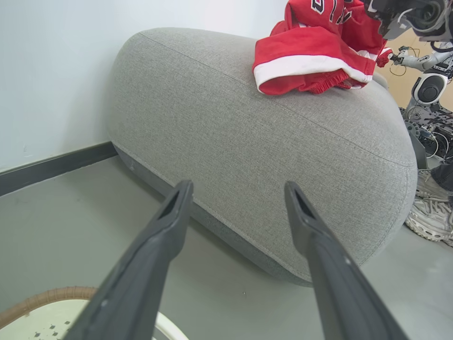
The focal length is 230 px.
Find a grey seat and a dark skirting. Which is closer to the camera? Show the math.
Grey seat: at (264, 141), depth ≈ 31.4 cm
Dark skirting: at (17, 177), depth ≈ 42.2 cm
Compare the depths: 31.4 < 42.2
Closer to the camera: grey seat
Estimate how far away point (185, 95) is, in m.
0.35
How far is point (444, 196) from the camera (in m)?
0.93
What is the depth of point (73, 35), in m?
0.38
